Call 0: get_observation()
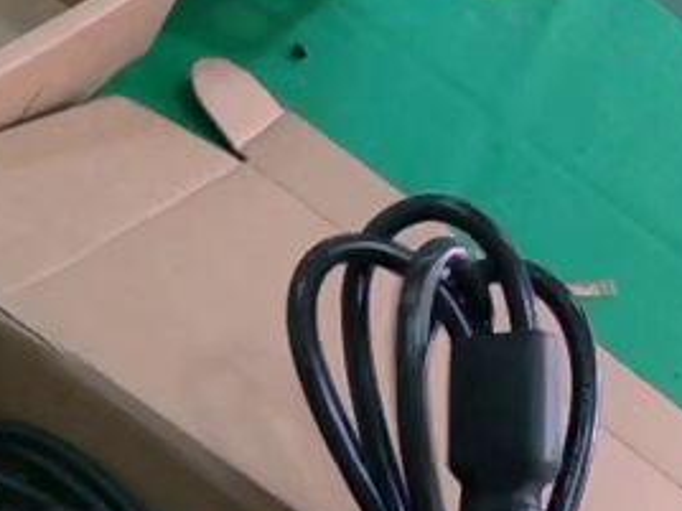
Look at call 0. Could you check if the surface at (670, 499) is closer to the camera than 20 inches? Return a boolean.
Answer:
True
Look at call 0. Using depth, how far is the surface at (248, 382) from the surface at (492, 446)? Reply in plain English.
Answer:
About 5 inches.
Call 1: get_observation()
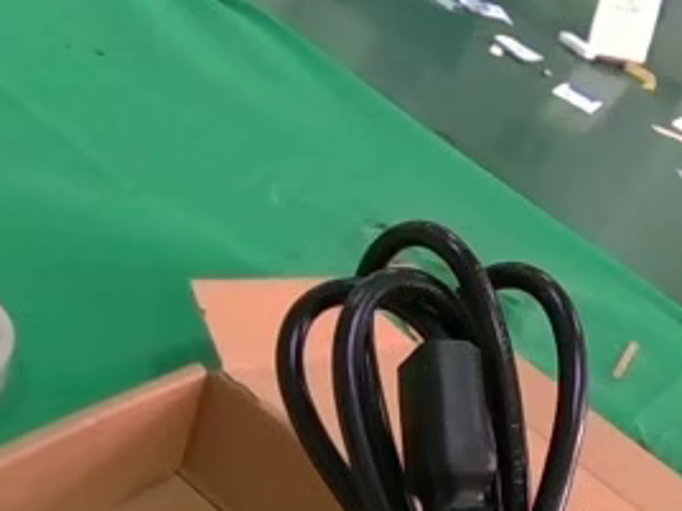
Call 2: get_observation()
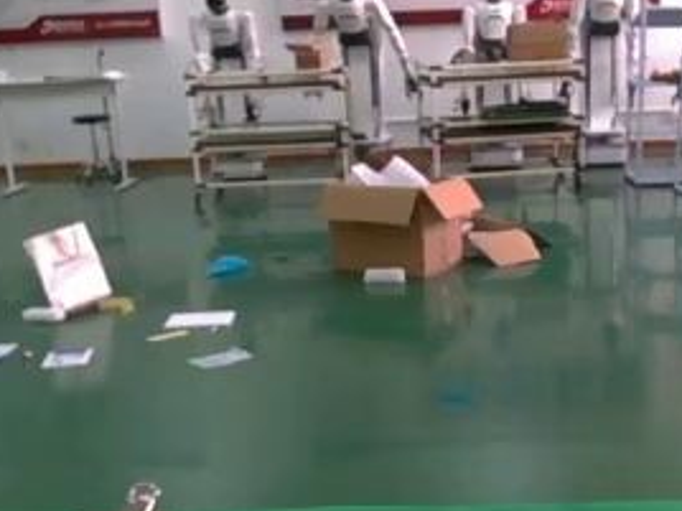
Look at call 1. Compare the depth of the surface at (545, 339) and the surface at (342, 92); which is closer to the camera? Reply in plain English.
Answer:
The nearer one is the surface at (545, 339).
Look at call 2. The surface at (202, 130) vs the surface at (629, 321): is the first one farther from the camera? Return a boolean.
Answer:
True
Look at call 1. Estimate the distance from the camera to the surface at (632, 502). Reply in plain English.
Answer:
Maybe 19 inches.
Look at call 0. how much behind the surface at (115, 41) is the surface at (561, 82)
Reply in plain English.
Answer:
It's 8 inches farther away.
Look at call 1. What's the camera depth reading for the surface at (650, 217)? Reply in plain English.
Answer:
It's 117 inches away.
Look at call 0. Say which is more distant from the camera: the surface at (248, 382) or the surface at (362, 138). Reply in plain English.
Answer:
The surface at (362, 138) is further away.
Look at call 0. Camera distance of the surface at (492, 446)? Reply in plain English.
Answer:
Roughly 6 inches.
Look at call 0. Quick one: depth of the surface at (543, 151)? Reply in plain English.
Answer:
21 inches from the camera.
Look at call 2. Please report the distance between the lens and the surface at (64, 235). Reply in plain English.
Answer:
I'd say 162 inches.
